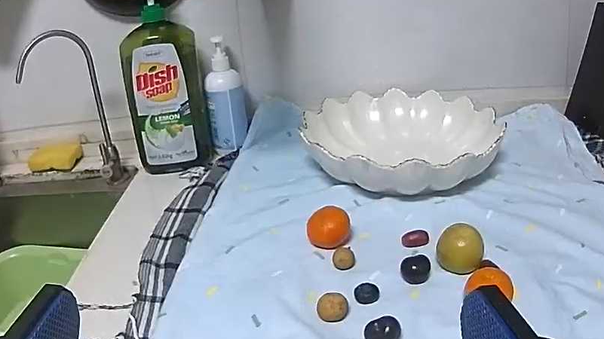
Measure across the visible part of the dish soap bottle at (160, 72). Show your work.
True size ≈ 10.8 cm
Edge pixels: (124, 79), (198, 66)
Size in the image = sqrt((198 - 124)^2 + (79 - 66)^2) = 75 px
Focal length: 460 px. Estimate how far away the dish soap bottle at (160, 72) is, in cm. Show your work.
Distance = focal length * true size / size in the image = 460 * 10.8 / 75 = 66.2 cm
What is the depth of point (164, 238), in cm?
52.2
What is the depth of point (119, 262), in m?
0.488
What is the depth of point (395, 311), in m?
0.377
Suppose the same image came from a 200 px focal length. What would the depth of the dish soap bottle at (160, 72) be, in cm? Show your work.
Distance = focal length * true size / size in the image = 200 * 10.8 / 75 = 28.8 cm
